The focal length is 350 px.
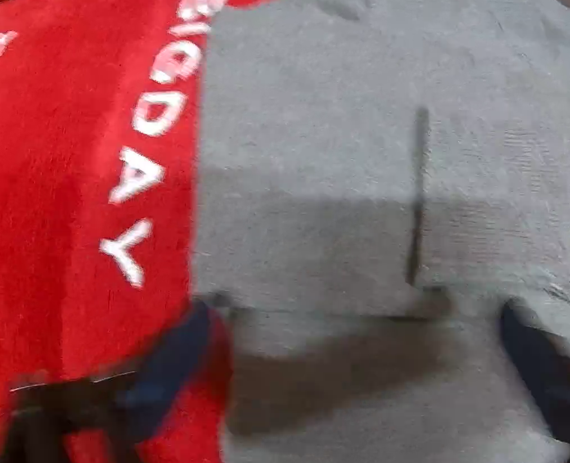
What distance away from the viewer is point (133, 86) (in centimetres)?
20.3

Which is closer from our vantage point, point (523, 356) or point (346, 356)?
point (523, 356)

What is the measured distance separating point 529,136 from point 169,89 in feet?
0.680

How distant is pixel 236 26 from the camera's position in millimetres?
168

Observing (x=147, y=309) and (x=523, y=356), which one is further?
(x=147, y=309)

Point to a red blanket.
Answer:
[41,180]

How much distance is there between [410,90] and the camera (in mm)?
151

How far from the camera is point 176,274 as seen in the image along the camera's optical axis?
16.6 cm

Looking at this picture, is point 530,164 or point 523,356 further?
point 530,164

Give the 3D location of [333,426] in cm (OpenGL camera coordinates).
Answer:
(1.7, -8.6, -13.4)

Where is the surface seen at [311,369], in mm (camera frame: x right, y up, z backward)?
(9, -58, -138)

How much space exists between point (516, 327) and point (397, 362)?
59mm

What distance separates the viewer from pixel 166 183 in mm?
176

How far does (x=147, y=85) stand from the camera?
19.7 centimetres

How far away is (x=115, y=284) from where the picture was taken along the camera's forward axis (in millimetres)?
176

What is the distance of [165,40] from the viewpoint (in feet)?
0.664

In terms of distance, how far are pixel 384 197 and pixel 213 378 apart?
116 millimetres

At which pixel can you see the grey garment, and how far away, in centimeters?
(463, 163), 14.3 centimeters

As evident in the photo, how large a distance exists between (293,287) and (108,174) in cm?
13.5
